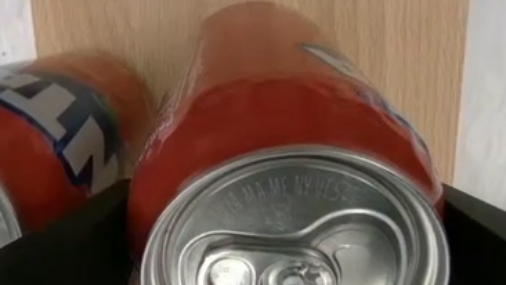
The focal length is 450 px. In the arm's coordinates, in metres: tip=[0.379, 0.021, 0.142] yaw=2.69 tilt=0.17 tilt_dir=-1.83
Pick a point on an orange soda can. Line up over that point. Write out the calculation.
Orange soda can: at (284, 227)
Where the gripper would land: (266, 198)
Error right in the picture: about 0.001 m
Error up in the picture: about 0.007 m, after correcting for the viewing angle (in raw pixels, the point is below the landing spot)
Picture right, in the arm's axes = (cos(yaw), sin(yaw)) = (cos(2.69), sin(2.69)) = (-0.900, 0.436)
Picture up, in the arm's axes = (-sin(yaw), cos(yaw)) = (-0.436, -0.900)
Move = error right * picture right + error up * picture up = 0.001 * (-0.900, 0.436) + 0.007 * (-0.436, -0.900) = (-0.004, -0.006) m
New position = tip + move = (0.379, 0.021) + (-0.004, -0.006) = (0.375, 0.015) m
Length of the move = sqrt((-0.004)^2 + (-0.006)^2) = 0.007 m
Lined up before moving (within 0.02 m)? 0.007 < 0.02, so yes
